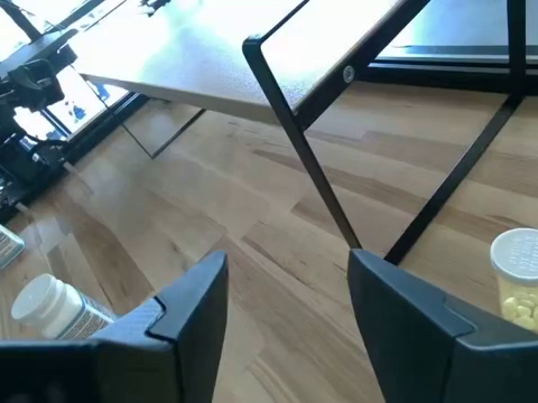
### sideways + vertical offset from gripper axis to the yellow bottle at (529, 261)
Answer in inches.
Shift 4.2 inches to the right and 0.9 inches down.

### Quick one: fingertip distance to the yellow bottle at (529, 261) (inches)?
It measures 4.7 inches.

